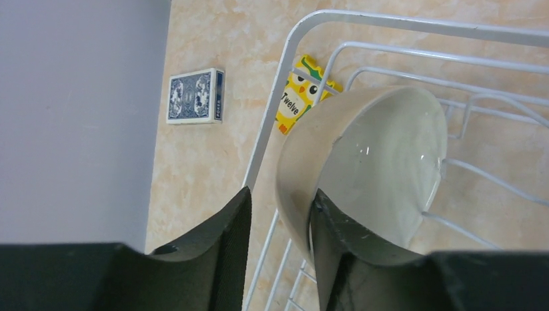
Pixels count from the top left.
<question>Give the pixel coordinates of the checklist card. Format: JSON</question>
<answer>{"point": null}</answer>
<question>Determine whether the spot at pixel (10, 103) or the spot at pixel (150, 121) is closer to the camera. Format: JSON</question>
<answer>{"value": "spot at pixel (10, 103)"}</answer>
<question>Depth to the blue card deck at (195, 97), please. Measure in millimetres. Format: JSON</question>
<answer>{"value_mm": 360}</answer>
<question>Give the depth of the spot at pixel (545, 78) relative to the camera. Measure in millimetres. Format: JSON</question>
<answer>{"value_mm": 184}</answer>
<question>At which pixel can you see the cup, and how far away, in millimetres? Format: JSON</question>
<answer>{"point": null, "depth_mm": null}</answer>
